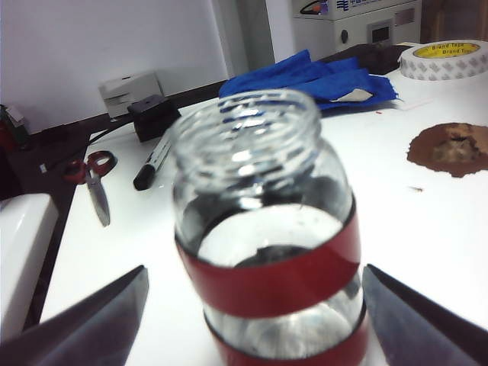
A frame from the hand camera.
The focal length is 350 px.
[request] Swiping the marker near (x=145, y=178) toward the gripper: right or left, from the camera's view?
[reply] right
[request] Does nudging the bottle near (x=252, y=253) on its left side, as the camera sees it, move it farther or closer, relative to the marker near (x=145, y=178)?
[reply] farther
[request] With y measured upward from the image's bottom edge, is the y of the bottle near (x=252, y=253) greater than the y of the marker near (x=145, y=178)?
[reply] no
